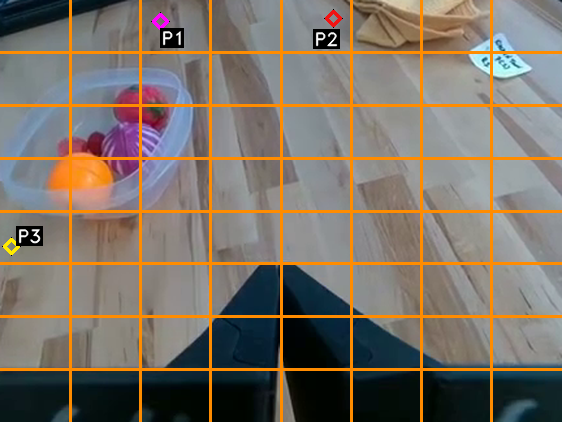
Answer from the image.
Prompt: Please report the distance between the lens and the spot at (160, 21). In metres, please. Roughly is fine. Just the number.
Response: 0.56

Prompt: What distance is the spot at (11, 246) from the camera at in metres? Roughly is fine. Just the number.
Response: 0.36

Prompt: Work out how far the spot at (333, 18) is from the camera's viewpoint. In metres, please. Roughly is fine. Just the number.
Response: 0.50

